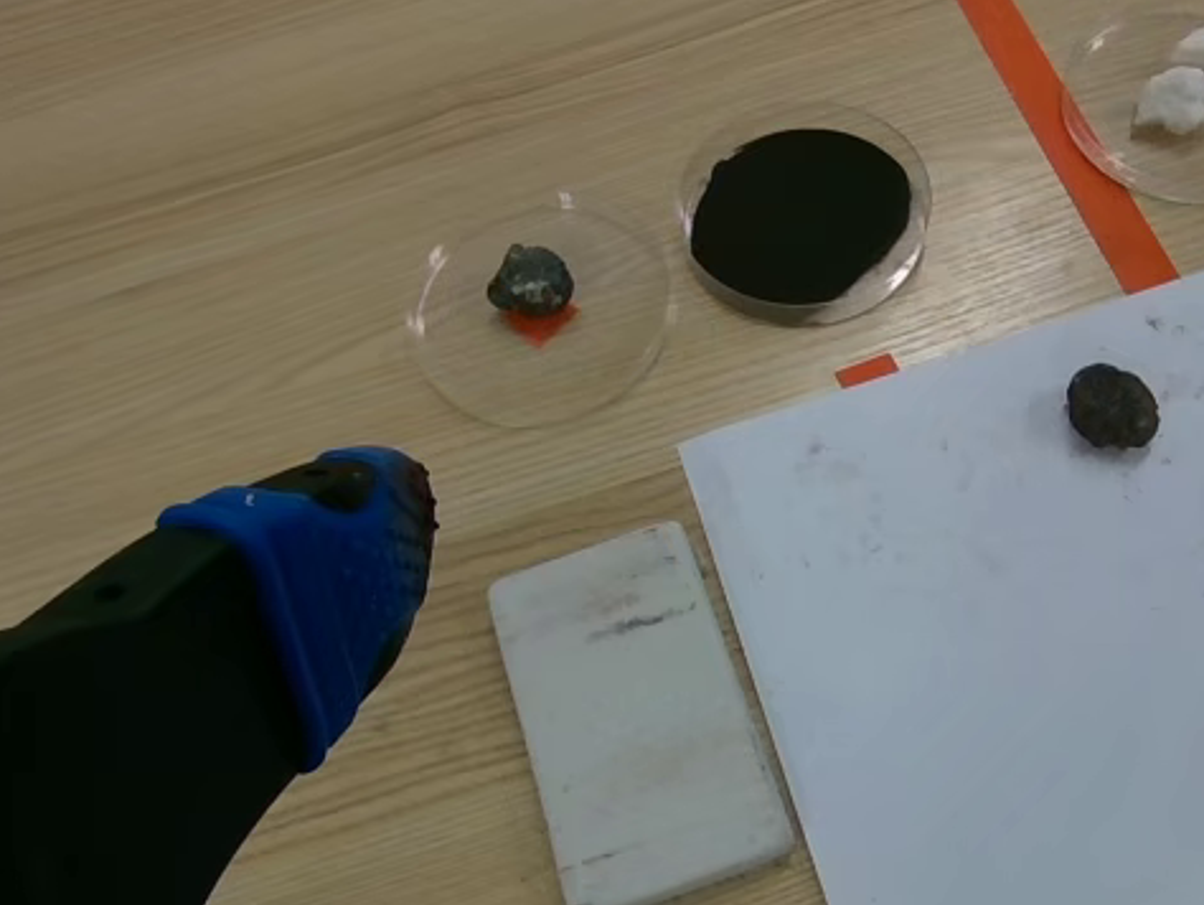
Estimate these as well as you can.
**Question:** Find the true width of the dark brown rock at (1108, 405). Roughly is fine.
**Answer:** ~26 millimetres.

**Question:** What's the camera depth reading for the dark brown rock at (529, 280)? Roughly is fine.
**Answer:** ~338 millimetres.

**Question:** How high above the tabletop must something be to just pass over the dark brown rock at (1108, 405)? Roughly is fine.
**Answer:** ~22 millimetres.

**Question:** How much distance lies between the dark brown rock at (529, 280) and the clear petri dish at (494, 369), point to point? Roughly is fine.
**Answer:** ~33 millimetres.

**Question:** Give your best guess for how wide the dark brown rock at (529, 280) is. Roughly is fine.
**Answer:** ~25 millimetres.

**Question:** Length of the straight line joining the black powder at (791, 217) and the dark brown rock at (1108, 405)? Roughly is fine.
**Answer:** ~131 millimetres.

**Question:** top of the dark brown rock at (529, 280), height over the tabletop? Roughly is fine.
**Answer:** ~19 millimetres.

